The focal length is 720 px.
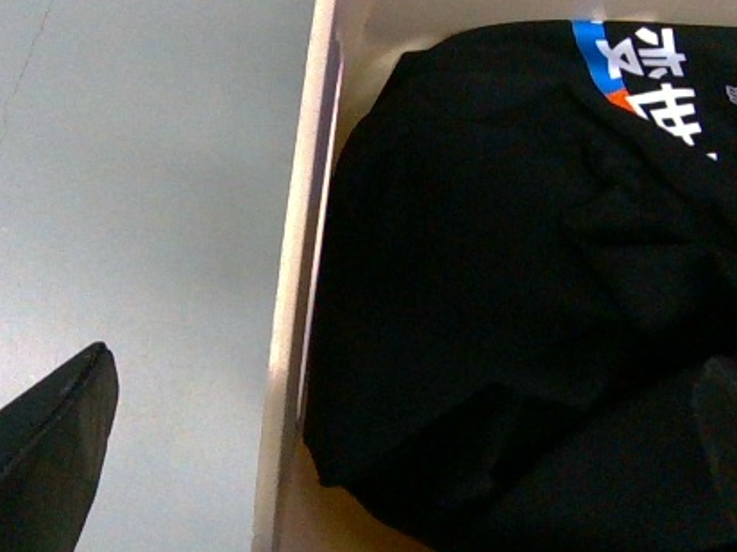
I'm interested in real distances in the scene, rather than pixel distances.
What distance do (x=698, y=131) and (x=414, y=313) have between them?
0.519 feet

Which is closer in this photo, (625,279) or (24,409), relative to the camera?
(24,409)

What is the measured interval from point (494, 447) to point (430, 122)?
0.13 m

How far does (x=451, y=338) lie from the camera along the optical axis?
0.28 meters

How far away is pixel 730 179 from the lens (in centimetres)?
30.8

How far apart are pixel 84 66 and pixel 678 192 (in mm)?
278

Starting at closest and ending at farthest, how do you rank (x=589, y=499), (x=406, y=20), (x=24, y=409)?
(x=24, y=409), (x=589, y=499), (x=406, y=20)

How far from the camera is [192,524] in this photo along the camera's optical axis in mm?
330

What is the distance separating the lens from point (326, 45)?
0.10 meters

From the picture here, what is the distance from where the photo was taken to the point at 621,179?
11.96 inches

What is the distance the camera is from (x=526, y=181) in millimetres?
297

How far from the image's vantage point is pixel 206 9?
1.126 ft

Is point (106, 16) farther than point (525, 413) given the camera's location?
Yes

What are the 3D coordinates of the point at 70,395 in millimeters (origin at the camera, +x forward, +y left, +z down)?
(84, 35, 14)

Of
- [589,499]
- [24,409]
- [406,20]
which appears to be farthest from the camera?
[406,20]

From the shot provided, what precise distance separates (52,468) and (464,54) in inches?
10.63

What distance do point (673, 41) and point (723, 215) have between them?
7.6 cm

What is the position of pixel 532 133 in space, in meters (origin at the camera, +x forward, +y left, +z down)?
(0.295, -0.067, -0.059)

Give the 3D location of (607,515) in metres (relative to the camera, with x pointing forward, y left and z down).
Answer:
(0.265, -0.086, 0.086)

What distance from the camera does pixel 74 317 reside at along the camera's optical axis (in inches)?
12.98

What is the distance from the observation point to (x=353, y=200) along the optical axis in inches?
11.09

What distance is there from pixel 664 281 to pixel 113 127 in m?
0.26

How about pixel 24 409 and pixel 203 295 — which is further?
pixel 203 295
